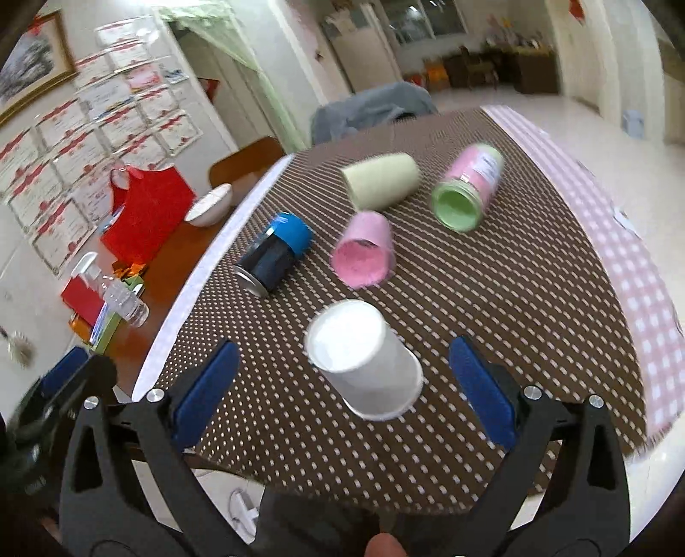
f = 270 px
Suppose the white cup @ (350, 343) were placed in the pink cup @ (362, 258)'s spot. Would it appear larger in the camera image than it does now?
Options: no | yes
no
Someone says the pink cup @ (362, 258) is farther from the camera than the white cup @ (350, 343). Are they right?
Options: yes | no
yes
